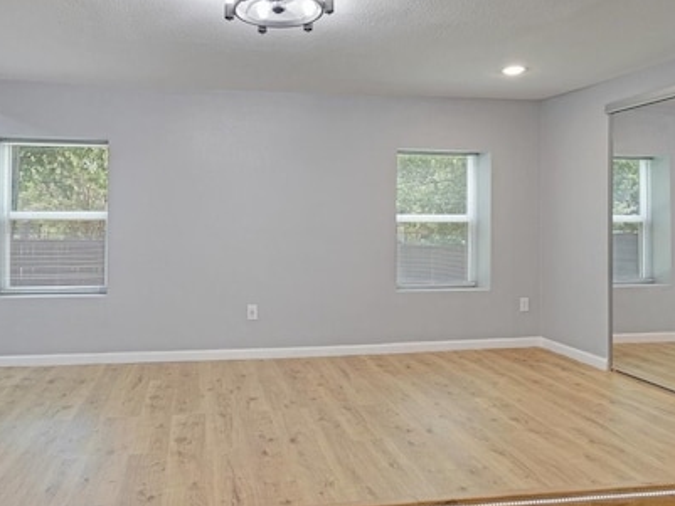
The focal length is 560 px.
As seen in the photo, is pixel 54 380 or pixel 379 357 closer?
pixel 54 380

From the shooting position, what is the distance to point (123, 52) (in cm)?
341

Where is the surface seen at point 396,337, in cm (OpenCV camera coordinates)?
(50, 73, 504)

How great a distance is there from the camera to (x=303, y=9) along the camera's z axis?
2507 millimetres

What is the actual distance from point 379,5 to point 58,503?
268 cm

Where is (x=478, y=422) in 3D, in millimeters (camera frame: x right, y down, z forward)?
(792, 967, 3358)

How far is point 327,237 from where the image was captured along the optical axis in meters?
4.82

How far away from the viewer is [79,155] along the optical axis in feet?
14.3

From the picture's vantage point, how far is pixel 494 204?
17.1 ft

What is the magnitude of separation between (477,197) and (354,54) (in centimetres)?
224

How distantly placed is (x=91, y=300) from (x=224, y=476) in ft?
7.90

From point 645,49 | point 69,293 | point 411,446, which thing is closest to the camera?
point 411,446

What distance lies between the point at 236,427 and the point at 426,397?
52.3 inches

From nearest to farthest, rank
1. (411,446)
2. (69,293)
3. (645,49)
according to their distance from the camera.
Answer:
(411,446) → (645,49) → (69,293)

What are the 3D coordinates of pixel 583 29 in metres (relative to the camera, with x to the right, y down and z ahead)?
(1.36, -1.26, 3.22)

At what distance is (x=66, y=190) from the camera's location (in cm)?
432

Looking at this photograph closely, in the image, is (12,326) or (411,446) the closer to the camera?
(411,446)

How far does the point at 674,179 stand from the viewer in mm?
4032

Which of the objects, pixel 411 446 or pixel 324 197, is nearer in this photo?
pixel 411 446

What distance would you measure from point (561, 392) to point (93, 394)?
10.3ft

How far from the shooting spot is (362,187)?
4886 mm

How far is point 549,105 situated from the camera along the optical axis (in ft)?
17.0

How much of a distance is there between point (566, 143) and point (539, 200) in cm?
59
